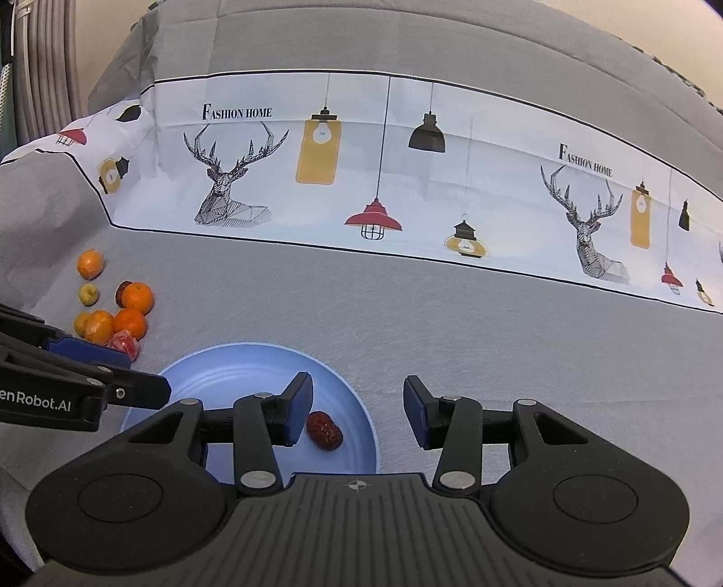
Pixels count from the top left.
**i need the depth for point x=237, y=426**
7.7 centimetres

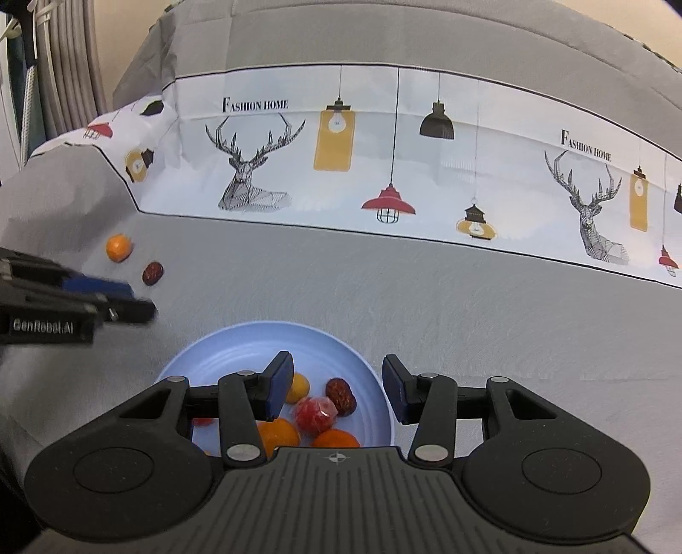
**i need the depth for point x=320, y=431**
21.8 centimetres

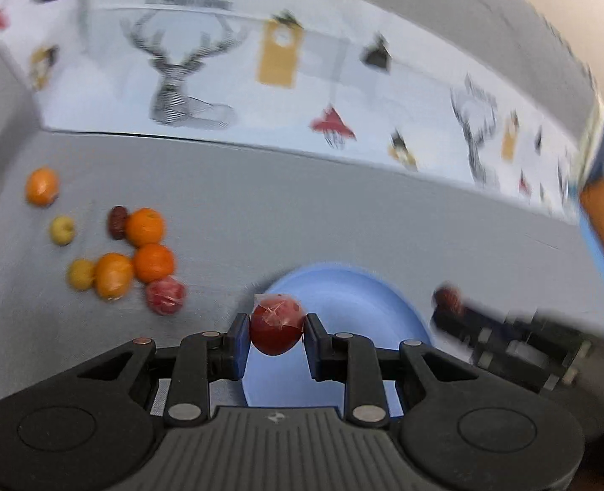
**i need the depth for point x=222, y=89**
41.3 centimetres

